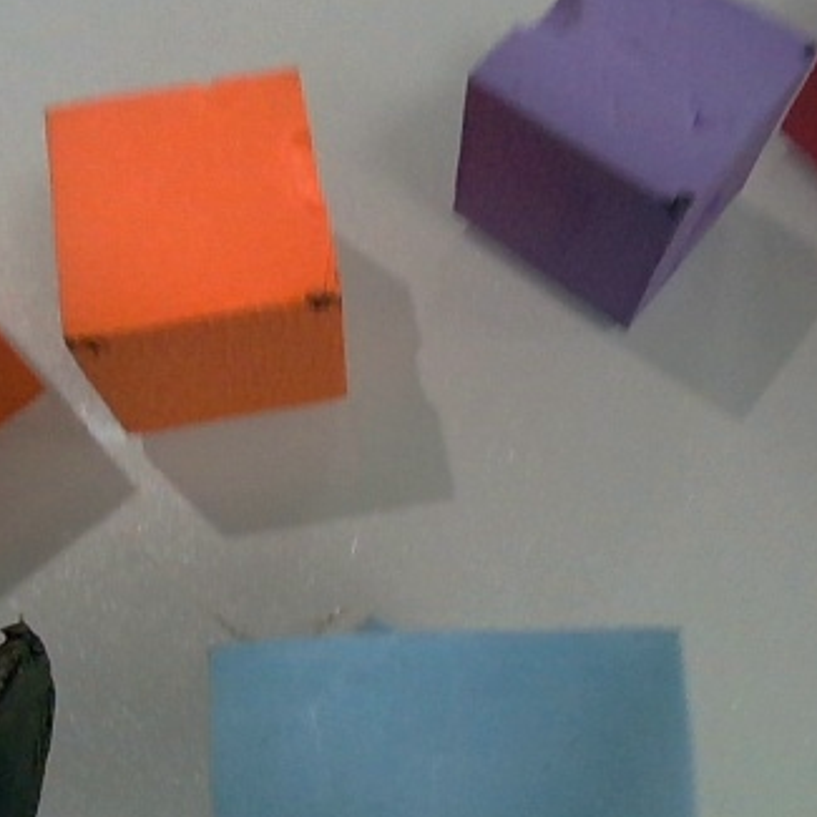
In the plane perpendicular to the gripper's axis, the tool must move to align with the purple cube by 5.5 cm right and 1.4 cm up.
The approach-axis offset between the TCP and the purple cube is 15.0 cm.
